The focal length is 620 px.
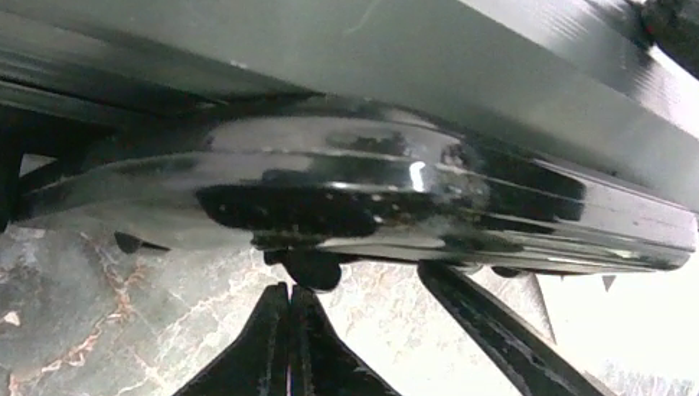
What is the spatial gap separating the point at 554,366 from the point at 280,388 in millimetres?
40

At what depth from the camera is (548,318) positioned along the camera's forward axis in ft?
0.975

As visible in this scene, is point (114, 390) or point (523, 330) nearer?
point (523, 330)

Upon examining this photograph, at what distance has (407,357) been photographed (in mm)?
220

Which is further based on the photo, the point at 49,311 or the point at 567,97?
the point at 49,311

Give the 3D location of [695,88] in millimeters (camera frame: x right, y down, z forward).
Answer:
(69, -22, 131)

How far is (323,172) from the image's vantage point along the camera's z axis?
0.063 meters

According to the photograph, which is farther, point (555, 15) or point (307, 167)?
point (555, 15)

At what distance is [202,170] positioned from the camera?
6.2 cm

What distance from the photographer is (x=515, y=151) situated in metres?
0.087

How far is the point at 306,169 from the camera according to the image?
62 millimetres

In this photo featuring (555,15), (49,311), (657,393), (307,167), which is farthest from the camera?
(657,393)

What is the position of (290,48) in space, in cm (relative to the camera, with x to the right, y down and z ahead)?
(-0.6, -1.5, 6.1)

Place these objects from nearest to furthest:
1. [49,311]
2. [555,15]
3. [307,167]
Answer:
[307,167] < [555,15] < [49,311]

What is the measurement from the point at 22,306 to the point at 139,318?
2.8cm

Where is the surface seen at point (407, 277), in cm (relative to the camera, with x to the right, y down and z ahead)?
(2.0, 2.8, 22.1)

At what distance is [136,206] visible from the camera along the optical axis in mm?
68

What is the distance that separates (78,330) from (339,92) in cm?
9.9

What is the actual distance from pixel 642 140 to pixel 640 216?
13 millimetres

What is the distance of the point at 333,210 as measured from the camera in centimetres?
6.4

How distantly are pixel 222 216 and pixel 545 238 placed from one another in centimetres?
4.9

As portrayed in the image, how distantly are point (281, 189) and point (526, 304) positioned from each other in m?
0.241

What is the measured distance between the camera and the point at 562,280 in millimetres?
307
